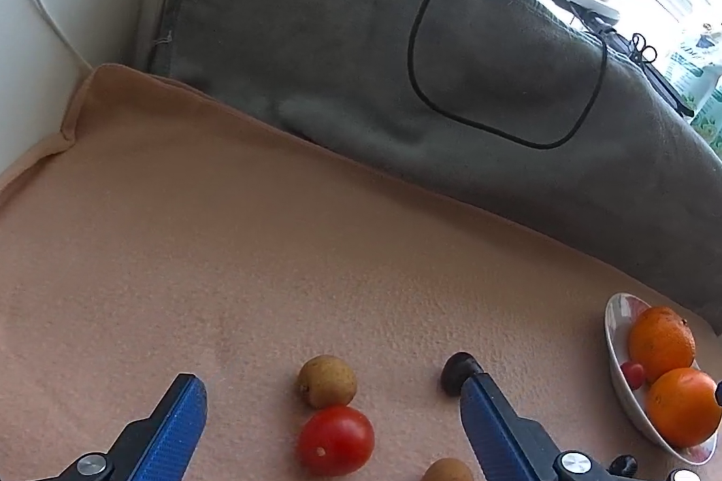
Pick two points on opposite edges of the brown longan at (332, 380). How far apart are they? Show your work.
True span ≈ 2.7 cm
Opposite edges: (297, 386), (355, 377)
Span in pixels = √((355 - 297)² + (386 - 377)²) = 59 px
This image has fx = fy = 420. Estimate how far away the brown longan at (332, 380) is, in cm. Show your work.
Distance from the camera = focal length × true span / span in pixels = 420 × 2.7 / 59 = 19.2 cm
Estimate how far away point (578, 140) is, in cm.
29.1
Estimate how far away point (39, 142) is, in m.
0.22
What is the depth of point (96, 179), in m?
0.23
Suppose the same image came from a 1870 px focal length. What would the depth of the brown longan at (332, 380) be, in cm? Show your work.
Distance from the camera = focal length × true span / span in pixels = 1870 × 2.7 / 59 = 85.6 cm
